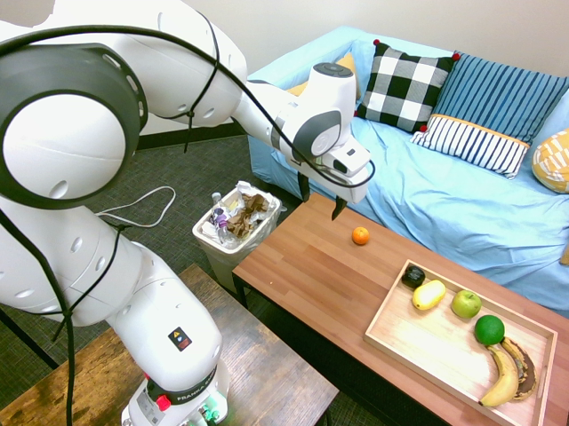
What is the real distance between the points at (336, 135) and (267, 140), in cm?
12.1
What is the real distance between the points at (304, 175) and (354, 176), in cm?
15.8
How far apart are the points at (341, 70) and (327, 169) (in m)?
0.209
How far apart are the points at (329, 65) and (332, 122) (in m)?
0.109
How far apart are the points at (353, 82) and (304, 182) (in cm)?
27.9
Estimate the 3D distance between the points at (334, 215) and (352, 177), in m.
0.151
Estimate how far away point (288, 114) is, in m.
0.572
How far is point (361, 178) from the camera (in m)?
0.695
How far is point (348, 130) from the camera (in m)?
0.673
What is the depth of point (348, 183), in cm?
71.1
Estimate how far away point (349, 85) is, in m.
0.595
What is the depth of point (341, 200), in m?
0.768
